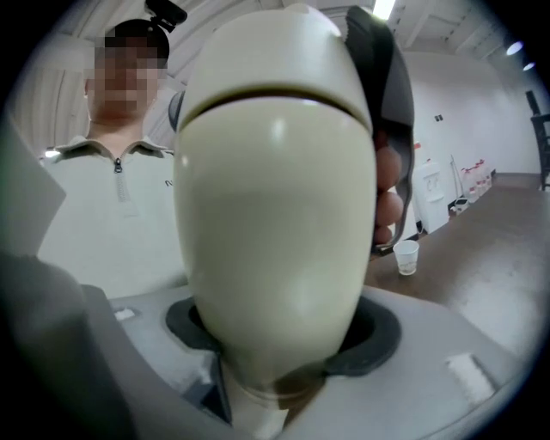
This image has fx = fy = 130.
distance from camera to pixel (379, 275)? roughly 36.7 centimeters
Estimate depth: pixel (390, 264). roughly 37.9 centimeters
